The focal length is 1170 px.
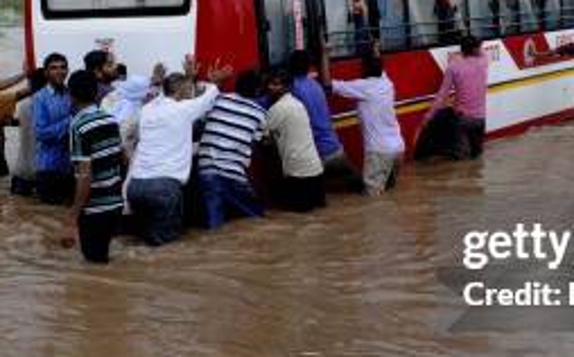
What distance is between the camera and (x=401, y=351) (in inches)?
242

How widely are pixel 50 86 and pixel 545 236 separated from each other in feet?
13.2

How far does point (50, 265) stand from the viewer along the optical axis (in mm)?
8083

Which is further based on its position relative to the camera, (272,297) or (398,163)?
(398,163)

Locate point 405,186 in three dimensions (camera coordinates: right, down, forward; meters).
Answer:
(1.10, 0.07, 10.89)

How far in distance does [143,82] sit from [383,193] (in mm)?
2512

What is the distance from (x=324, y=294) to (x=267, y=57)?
2.89 metres

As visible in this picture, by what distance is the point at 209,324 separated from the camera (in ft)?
22.0

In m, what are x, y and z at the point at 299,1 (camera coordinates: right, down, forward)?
(0.11, -1.54, 10.08)

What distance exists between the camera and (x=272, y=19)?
9740mm

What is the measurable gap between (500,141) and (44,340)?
27.0ft

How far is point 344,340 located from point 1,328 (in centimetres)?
194

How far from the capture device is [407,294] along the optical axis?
286 inches

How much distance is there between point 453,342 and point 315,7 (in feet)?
15.5

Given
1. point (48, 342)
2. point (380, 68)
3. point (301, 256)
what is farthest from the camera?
point (380, 68)

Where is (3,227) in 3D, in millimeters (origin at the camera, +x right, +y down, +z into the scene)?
(-2252, 383, 9385)

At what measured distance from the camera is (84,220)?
768 cm

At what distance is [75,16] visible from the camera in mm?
10032

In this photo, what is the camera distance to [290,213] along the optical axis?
9582 mm

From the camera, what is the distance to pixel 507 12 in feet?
44.5

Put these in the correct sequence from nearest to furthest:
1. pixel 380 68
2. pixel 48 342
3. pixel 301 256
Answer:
pixel 48 342, pixel 301 256, pixel 380 68

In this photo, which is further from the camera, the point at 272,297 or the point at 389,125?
the point at 389,125

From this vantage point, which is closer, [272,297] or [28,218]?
[272,297]
